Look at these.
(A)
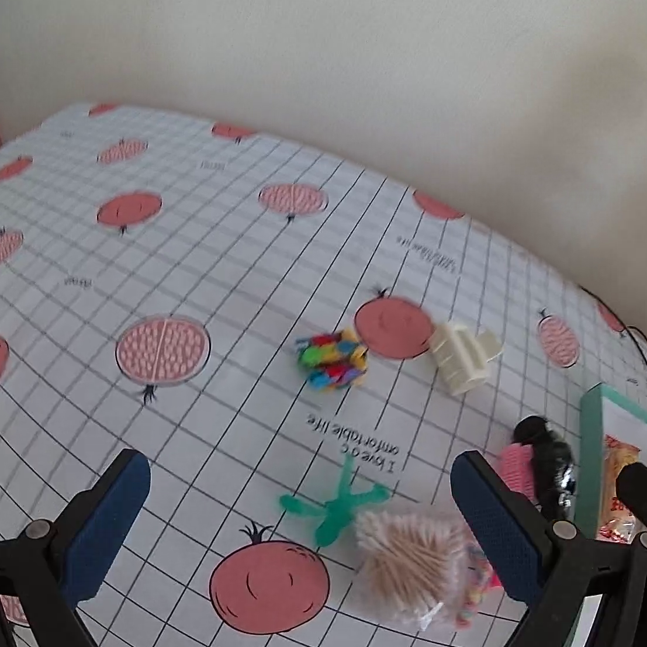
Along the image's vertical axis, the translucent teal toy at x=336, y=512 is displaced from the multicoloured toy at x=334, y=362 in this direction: down.
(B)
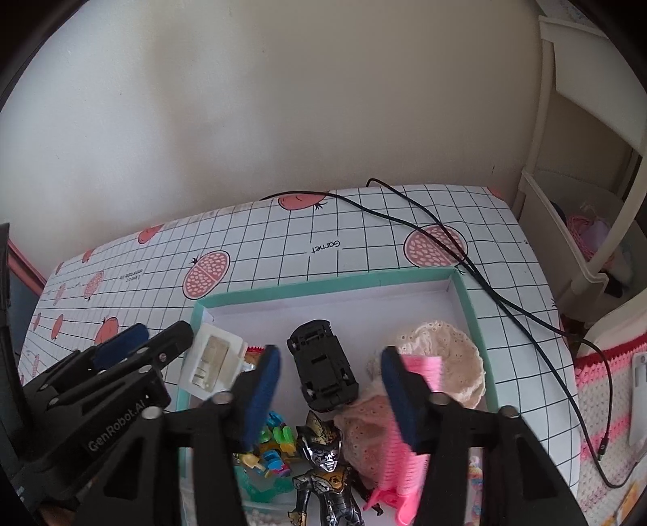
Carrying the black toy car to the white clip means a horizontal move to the left in the frame.
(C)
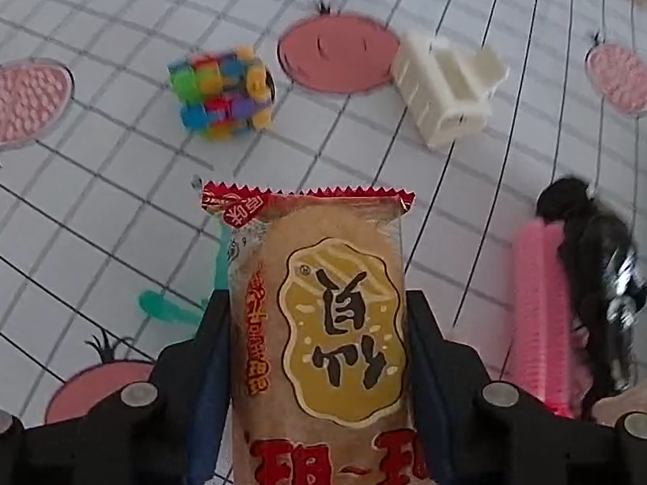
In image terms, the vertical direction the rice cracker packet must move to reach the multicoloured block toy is up.
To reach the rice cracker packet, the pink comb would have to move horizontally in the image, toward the left.
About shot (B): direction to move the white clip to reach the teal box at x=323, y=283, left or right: right
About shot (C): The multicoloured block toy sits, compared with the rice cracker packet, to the left in the photo.
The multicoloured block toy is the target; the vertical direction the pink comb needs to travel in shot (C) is up.
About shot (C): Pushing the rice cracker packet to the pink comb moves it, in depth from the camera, farther
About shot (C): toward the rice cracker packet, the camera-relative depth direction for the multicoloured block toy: closer
